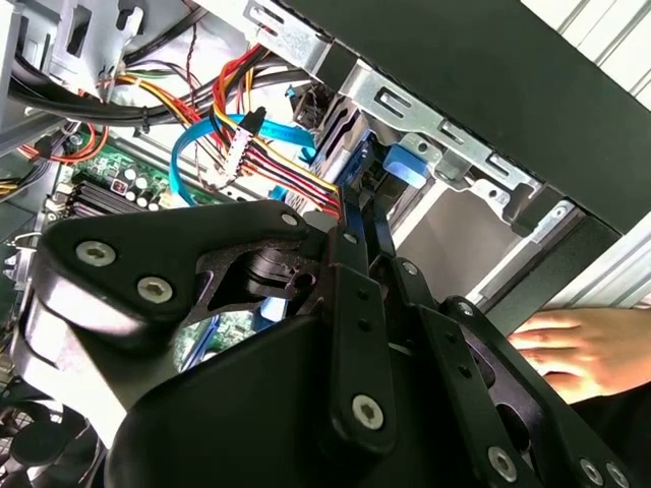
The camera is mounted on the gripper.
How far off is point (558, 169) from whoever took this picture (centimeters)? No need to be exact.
It's about 14 centimeters away.

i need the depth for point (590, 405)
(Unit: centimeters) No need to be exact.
Depth: 50 centimeters.

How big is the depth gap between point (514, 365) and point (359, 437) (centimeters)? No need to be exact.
By about 4 centimeters.

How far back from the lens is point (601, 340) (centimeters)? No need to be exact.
Around 38 centimeters.

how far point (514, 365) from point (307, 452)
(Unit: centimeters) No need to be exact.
Best guess: 7 centimeters.

